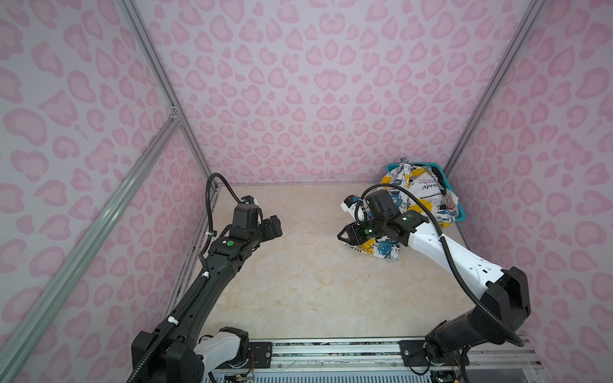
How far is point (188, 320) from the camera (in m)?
0.424
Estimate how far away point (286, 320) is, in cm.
82.3
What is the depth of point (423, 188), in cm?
96.2
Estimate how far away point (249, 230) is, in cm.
59.9
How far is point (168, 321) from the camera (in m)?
0.407
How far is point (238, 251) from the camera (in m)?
0.544
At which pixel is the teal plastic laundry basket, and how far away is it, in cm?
(389, 168), 115.6 cm
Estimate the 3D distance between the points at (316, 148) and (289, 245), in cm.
46.0
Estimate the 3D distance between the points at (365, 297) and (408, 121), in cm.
73.7
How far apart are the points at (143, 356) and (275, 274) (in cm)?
57.0
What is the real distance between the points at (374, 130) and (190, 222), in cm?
91.5
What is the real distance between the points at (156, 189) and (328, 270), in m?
0.701
